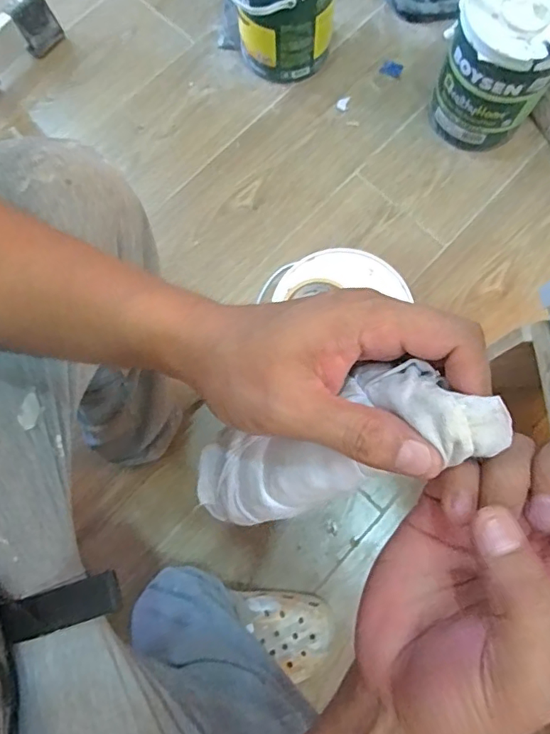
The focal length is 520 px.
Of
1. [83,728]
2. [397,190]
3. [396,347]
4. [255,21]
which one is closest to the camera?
[396,347]

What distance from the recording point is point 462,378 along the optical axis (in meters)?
0.210

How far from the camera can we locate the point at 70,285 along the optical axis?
0.271m

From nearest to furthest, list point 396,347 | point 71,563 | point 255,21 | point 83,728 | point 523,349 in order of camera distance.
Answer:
point 396,347 → point 83,728 → point 71,563 → point 523,349 → point 255,21

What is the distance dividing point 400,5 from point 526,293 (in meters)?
0.590

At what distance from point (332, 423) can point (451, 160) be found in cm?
83.7

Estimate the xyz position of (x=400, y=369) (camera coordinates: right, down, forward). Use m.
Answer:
(0.055, 0.001, 0.229)

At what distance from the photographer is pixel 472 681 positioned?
0.192 meters

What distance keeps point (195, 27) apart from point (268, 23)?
228 millimetres

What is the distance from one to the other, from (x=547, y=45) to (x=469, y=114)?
0.149m

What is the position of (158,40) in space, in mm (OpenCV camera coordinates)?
(-214, -601, 929)

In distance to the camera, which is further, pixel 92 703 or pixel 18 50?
pixel 18 50

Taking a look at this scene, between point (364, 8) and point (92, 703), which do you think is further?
point (364, 8)

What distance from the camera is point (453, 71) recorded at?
2.548 feet

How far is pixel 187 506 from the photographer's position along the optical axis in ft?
2.611

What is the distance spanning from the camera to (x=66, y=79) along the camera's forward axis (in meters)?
0.940

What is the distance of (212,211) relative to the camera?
0.889m

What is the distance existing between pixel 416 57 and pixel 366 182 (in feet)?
0.898

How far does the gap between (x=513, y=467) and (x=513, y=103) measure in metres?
0.759

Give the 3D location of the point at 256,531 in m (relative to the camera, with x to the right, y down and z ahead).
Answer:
(-0.026, 0.237, 0.774)

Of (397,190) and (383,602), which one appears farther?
(397,190)

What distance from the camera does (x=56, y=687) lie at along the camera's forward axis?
334mm

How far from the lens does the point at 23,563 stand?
0.354 m
